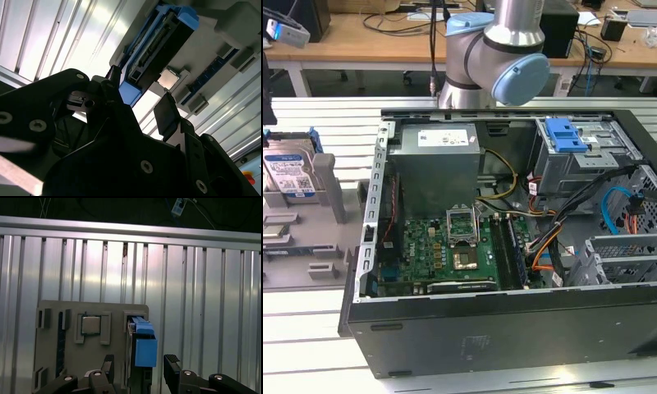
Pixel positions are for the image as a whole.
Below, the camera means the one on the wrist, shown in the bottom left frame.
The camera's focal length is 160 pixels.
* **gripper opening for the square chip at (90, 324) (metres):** 0.033
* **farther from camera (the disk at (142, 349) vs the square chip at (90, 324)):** square chip
